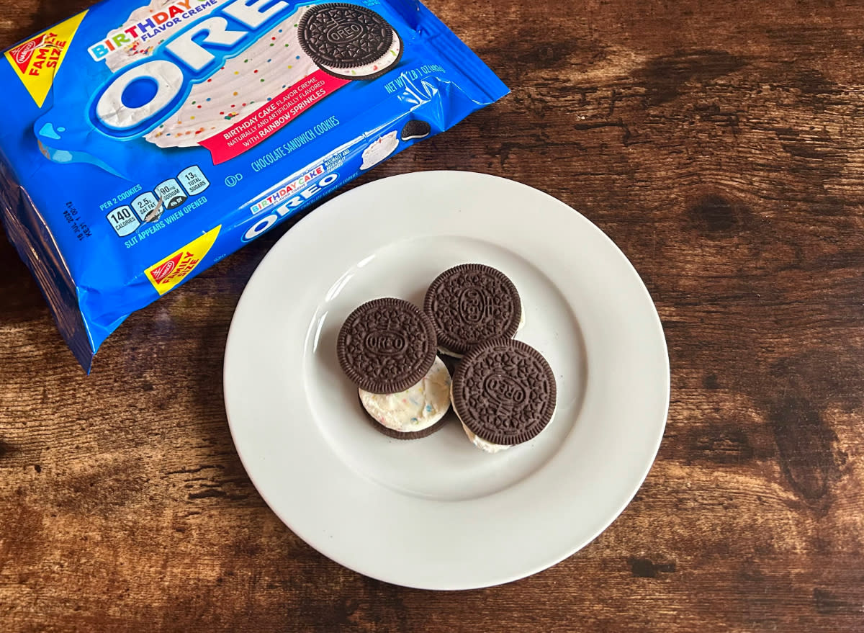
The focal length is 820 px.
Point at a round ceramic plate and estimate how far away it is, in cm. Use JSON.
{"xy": [446, 472], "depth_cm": 36.8}
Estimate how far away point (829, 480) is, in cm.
37.8
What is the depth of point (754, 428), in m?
0.38
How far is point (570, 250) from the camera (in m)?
0.39
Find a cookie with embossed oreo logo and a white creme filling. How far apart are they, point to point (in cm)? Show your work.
Cookie with embossed oreo logo: at (502, 393), depth ≈ 35.9 cm
White creme filling: at (412, 402), depth ≈ 36.9 cm
Gap across the image ≈ 4.0 cm
Depth gap = 36.9 - 35.9 = 1.0 cm
Total distance = √(gap across the image² + depth gap²) = √(4.0² + 1.0²) = 4.1 cm
